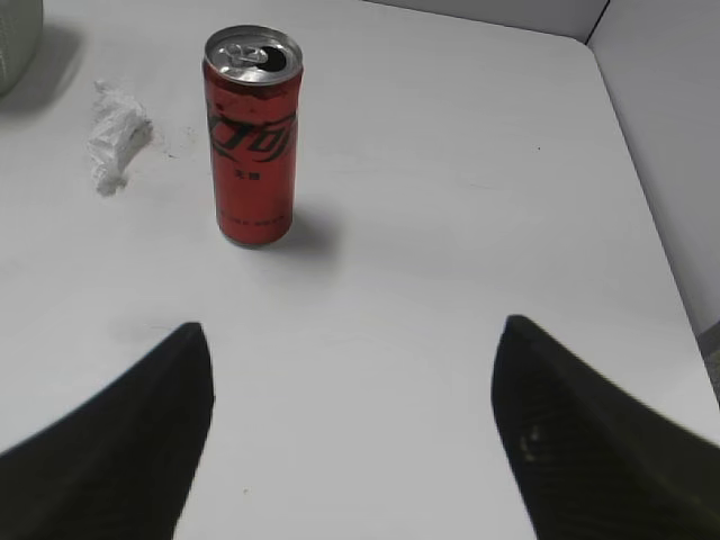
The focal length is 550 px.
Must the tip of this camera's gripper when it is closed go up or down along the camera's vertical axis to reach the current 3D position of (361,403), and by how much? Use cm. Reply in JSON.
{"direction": "down", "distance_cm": 6.6}

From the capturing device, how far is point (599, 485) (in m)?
0.076

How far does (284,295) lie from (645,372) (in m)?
0.246

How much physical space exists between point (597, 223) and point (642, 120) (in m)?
0.147

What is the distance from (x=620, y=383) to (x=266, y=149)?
0.270 metres

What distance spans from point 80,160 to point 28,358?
167mm

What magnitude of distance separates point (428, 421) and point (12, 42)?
1.383ft

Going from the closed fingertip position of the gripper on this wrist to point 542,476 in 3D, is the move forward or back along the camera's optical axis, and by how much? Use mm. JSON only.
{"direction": "back", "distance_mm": 23}

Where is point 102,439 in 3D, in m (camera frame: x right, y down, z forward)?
(-0.036, 0.026, 0.076)

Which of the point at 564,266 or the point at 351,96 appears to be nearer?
the point at 564,266

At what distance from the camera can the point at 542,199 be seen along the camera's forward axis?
46.3cm

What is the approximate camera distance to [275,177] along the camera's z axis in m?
0.343

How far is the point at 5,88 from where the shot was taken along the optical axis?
0.449 meters

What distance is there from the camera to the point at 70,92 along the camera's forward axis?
1.532ft

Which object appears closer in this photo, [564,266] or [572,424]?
[572,424]

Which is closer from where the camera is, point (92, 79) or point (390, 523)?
point (390, 523)

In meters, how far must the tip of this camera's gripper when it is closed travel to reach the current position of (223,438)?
0.213

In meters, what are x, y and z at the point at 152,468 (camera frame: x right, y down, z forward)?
(-0.033, 0.035, 0.088)

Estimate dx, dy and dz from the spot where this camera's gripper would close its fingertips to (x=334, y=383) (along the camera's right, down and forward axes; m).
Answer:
(-0.016, 0.055, 0.213)

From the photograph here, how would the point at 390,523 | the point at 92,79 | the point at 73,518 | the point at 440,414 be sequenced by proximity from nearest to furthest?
1. the point at 73,518
2. the point at 390,523
3. the point at 440,414
4. the point at 92,79

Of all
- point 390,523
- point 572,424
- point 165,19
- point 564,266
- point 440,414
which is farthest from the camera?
point 165,19

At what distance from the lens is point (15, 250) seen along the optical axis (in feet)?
1.193

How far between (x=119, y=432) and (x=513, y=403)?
2.81 inches

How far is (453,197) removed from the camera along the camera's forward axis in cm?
45.1

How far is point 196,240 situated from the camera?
1.273 ft

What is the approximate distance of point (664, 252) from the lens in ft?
1.457

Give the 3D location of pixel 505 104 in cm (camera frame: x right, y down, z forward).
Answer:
(14.1, -14.3, 54.5)
